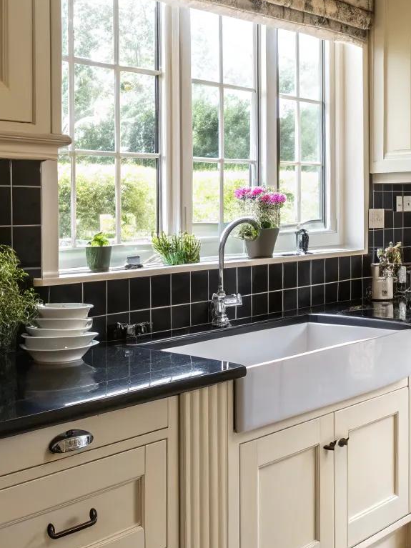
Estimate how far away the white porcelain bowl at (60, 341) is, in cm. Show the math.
Edge pixels: (24, 343), (96, 339)
Real size ≈ 18.3 cm
Apparent size = √((96 − 24)² + (343 − 339)²) = 72 px
Focal length ≈ 780 px
Distance from the camera = focal length × real size / apparent size = 780 × 18.3 / 72 = 198.2 cm
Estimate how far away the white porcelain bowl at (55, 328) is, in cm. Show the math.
Edge pixels: (25, 329), (91, 327)
Real size ≈ 16.8 cm
Apparent size = √((91 − 25)² + (329 − 327)²) = 66 px
Distance from the camera = focal length × real size / apparent size = 780 × 16.8 / 66 = 198.5 cm
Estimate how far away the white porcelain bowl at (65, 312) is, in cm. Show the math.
Edge pixels: (37, 311), (92, 309)
Real size ≈ 14.4 cm
Apparent size = √((92 − 37)² + (311 − 309)²) = 55 px
Distance from the camera = focal length × real size / apparent size = 780 × 14.4 / 55 = 204.2 cm
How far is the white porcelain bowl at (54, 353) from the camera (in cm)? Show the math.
Edge pixels: (22, 345), (96, 344)
Real size ≈ 18.7 cm
Apparent size = √((96 − 22)² + (345 − 344)²) = 74 px
Distance from the camera = focal length × real size / apparent size = 780 × 18.7 / 74 = 197.1 cm
